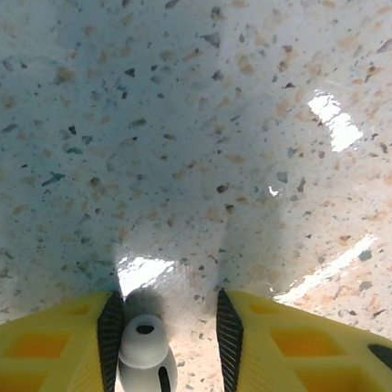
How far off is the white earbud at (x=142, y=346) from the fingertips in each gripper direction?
left: 0.6 cm, down: 0.1 cm, back: 1.1 cm

